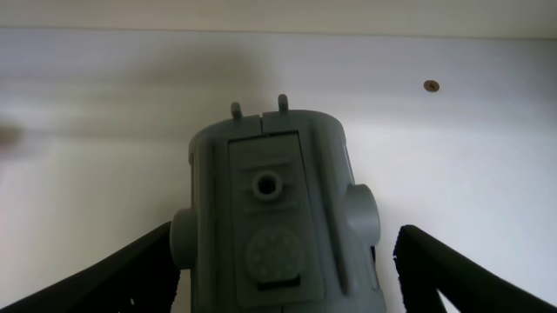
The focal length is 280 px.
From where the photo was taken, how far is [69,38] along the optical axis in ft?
0.59

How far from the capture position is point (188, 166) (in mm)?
138

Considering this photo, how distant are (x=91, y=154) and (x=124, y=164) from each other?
0.02 meters

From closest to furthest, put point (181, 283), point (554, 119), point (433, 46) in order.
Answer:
point (181, 283), point (554, 119), point (433, 46)

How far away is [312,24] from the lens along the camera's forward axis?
0.540 feet

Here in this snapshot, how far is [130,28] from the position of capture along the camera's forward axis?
17.8 cm

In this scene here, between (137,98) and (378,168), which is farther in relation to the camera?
(137,98)

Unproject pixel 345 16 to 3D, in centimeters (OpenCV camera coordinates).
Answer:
(4.1, -7.9, 15.7)

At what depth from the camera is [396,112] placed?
0.474 feet

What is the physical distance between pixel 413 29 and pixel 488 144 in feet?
0.25

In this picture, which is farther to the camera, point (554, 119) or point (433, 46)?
point (433, 46)

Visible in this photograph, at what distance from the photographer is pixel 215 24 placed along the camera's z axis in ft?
0.56

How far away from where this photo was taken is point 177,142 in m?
0.14

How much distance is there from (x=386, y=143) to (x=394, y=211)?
0.03 m

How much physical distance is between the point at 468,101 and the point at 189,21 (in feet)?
0.53

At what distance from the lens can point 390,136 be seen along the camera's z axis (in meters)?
0.14

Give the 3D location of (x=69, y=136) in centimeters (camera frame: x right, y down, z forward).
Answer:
(-10.9, -1.1, 15.0)

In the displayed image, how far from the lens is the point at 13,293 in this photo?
0.391 ft

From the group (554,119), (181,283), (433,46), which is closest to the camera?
(181,283)

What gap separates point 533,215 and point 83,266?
0.641 feet

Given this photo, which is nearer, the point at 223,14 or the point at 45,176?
the point at 45,176

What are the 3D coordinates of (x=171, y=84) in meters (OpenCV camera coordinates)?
(-0.057, -0.041, 0.160)

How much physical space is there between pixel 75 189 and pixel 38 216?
0.02m
